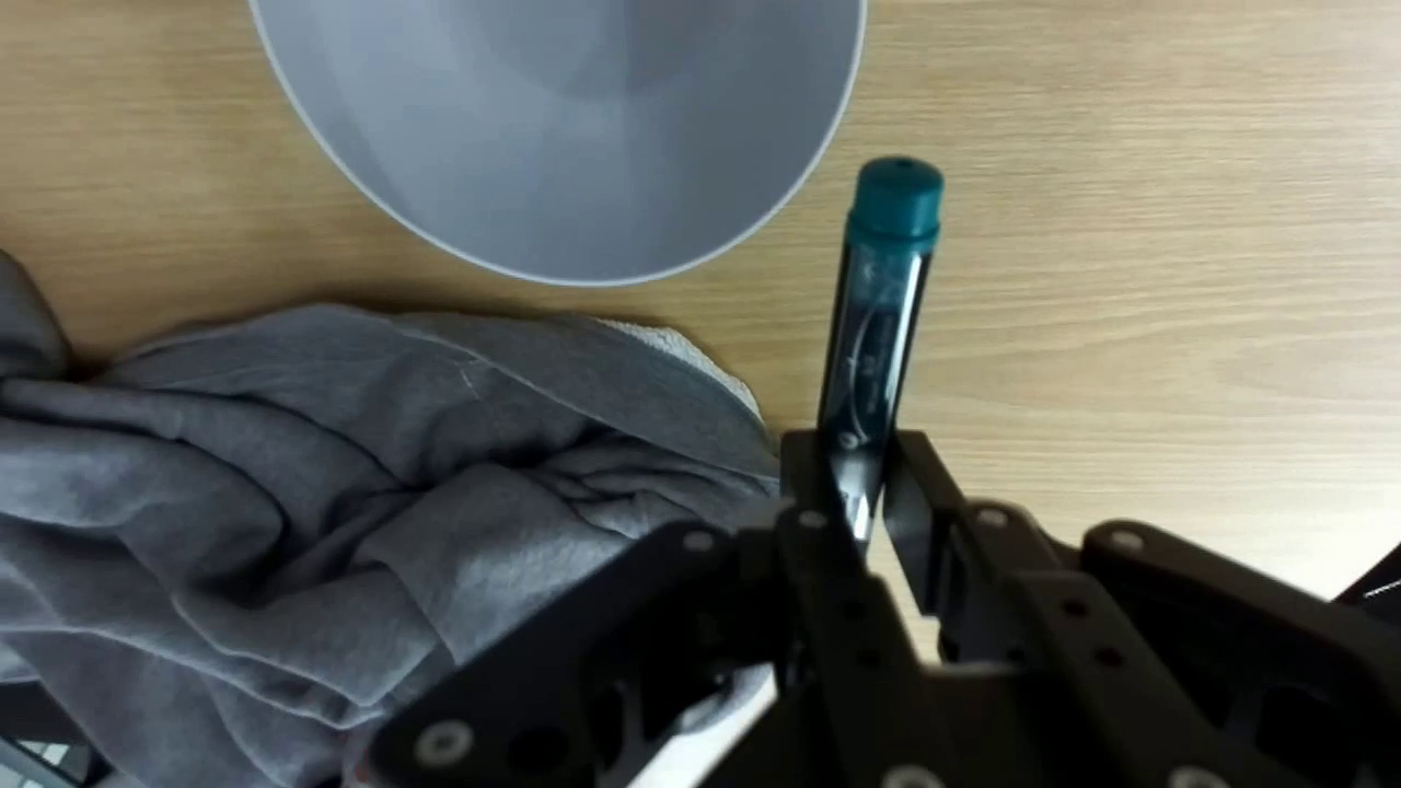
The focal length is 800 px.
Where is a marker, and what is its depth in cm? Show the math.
Position in the image: (876, 339)
Edge pixels: (829, 341), (907, 358)
Span in the image = sqrt((907 - 829)^2 + (358 - 341)^2) = 80 px
Actual span: about 1.4 cm
Distance from the camera = focal length * actual span / span in the image = 800 * 1.4 / 80 = 14.0 cm
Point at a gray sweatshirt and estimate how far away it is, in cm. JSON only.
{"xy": [438, 494], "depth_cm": 37.2}
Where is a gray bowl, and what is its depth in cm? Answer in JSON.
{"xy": [602, 164], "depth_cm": 28.7}
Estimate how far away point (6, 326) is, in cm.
34.1
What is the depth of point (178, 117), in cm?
30.4
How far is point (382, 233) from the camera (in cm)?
33.5
